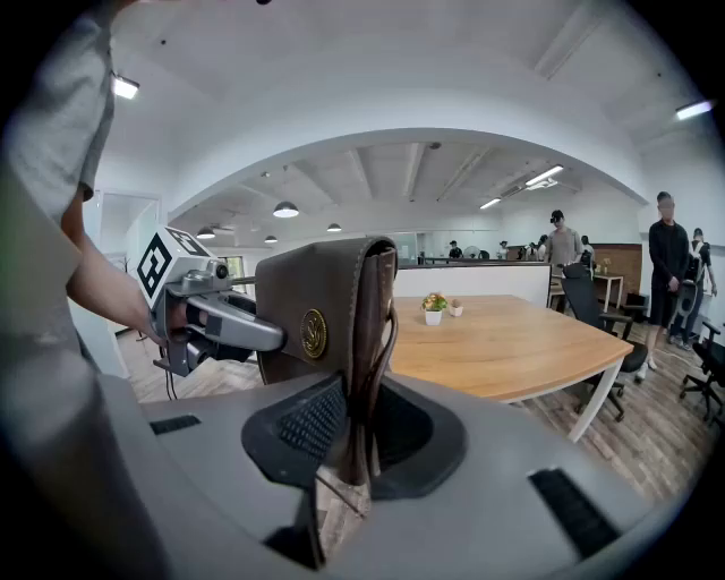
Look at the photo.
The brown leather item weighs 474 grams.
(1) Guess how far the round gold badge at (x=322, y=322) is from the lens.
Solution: Approximately 11 cm
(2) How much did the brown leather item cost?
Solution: Can't tell from the photo.
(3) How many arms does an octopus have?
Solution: An octopus has eight arms.
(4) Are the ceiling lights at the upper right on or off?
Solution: They are on.
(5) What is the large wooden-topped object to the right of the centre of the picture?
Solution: It is a table with a light wood top and pale legs.
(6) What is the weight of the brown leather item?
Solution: 474 grams.
